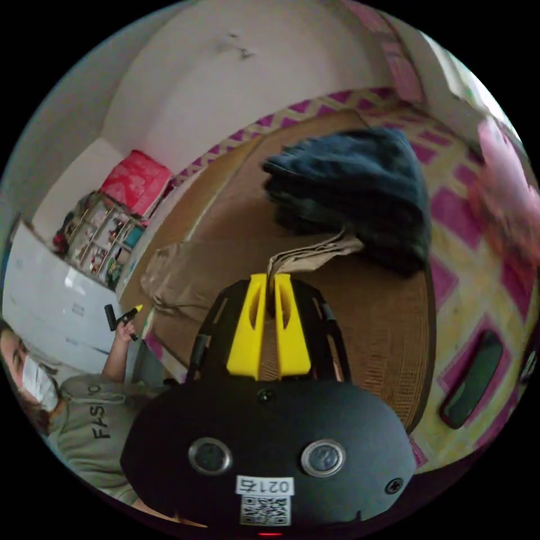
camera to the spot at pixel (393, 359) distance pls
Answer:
21.2 cm
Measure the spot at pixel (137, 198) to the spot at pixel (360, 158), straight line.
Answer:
284.6 cm
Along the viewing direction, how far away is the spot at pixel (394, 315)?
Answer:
24.2 cm
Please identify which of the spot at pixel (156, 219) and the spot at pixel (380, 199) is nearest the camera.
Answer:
the spot at pixel (380, 199)
